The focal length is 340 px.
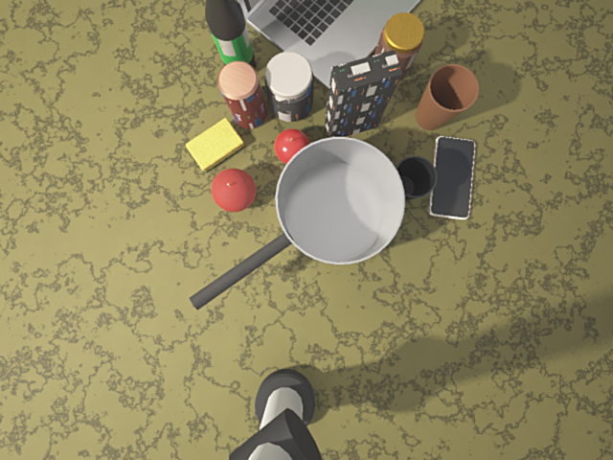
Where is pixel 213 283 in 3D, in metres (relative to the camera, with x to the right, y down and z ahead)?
(-0.135, 0.077, 0.484)

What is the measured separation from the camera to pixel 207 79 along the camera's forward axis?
2.168ft

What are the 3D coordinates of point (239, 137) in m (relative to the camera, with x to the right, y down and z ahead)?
(-0.124, -0.172, 0.624)

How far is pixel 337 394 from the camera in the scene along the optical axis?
0.597m

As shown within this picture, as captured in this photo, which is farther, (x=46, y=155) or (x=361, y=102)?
(x=46, y=155)

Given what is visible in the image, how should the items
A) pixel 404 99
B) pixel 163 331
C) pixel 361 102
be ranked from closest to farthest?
1. pixel 361 102
2. pixel 163 331
3. pixel 404 99

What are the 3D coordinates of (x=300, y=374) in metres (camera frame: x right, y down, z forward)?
(-0.011, 0.253, 0.589)

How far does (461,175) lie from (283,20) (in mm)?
458

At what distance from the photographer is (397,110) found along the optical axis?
0.653 meters

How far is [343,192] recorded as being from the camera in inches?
24.88

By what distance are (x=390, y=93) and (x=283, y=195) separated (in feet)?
0.774

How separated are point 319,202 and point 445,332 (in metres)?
0.329

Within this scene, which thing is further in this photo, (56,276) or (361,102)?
(56,276)

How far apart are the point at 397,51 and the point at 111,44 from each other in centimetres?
55.5

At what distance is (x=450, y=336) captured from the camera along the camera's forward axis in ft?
1.992

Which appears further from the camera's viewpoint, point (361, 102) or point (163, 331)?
point (163, 331)

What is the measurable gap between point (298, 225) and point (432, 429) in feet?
1.417

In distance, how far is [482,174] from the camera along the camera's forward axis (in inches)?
25.17

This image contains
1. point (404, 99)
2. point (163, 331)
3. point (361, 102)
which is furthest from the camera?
point (404, 99)

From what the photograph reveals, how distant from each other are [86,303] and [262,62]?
565 mm

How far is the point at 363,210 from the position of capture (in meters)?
0.628

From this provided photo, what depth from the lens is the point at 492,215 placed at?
631 millimetres

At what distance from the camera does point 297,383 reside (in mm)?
565
